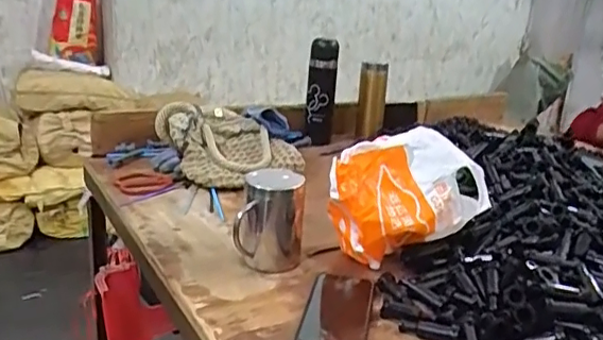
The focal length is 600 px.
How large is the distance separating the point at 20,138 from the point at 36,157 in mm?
86

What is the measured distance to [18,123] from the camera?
201.7cm

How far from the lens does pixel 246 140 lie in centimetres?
116.6

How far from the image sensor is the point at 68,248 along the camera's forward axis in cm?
228.1

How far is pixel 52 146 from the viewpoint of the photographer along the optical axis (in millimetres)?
2183

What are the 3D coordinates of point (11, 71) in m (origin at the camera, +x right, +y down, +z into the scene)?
(-1.116, -0.378, 2.310)

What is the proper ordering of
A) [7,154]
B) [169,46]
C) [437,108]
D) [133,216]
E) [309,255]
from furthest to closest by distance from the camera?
[169,46]
[7,154]
[437,108]
[133,216]
[309,255]

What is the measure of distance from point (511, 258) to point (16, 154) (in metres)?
1.856

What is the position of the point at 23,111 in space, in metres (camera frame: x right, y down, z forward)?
(-1.010, -0.214, 2.186)

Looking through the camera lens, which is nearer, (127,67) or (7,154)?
(7,154)

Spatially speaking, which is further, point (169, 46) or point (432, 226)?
point (169, 46)

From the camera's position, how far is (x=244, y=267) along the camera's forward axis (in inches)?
30.76

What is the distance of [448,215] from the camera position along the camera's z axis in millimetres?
767

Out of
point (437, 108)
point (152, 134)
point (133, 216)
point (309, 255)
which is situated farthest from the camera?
point (437, 108)

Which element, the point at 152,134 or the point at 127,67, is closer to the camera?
the point at 152,134

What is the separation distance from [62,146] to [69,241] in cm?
41.4

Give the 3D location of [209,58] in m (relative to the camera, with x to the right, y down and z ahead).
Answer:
(-0.426, -0.515, 2.787)

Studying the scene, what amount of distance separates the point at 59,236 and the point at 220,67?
1.056 m

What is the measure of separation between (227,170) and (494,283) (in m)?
0.498

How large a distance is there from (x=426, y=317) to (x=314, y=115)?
702 millimetres

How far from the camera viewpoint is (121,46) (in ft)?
7.983

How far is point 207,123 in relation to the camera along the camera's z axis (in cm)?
112.0

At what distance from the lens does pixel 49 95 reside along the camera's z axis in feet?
7.103
